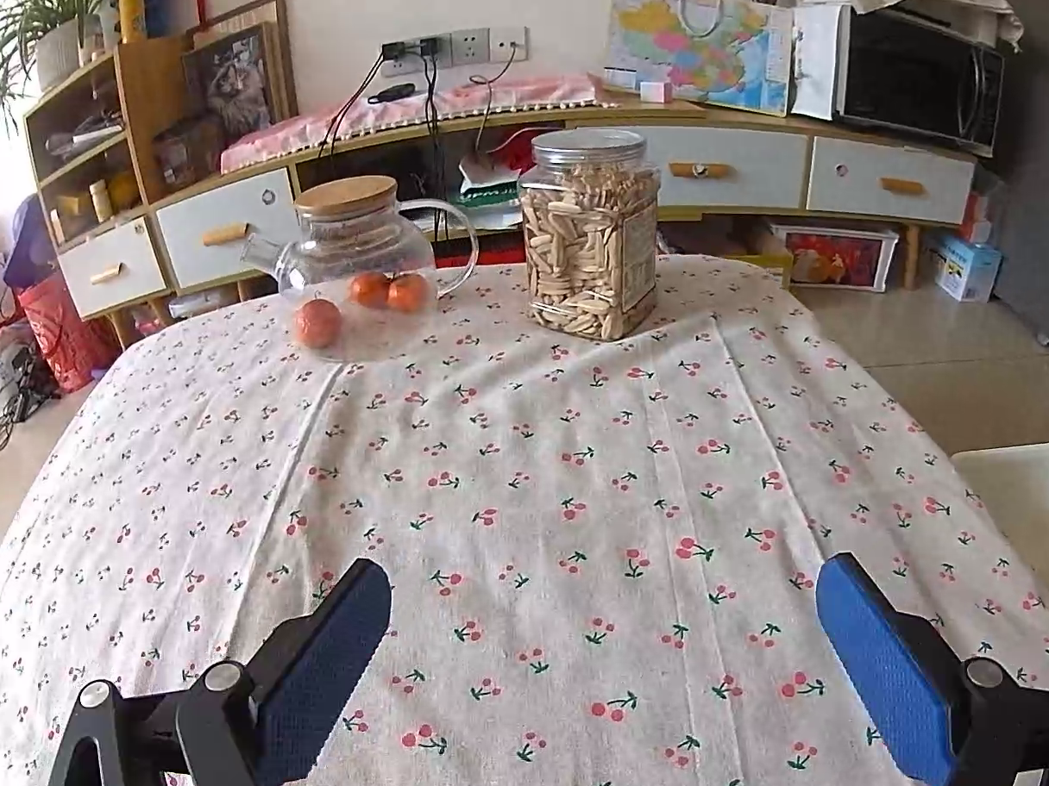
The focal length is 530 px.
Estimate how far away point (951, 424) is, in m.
0.81
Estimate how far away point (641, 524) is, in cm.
27.2
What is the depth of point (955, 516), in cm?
26.7
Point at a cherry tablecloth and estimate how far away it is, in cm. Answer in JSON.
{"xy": [614, 491], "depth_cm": 29.1}
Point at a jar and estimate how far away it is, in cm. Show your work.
Pixel: (589, 233)
Edge pixels: (523, 233), (657, 236)
Size in pixels = √((657 − 523)² + (236 − 233)²) = 134 px
Physical size ≈ 10.2 cm
Distance = focal length × physical size ÷ size in pixels = 530 × 10.2 ÷ 134 = 40.3 cm
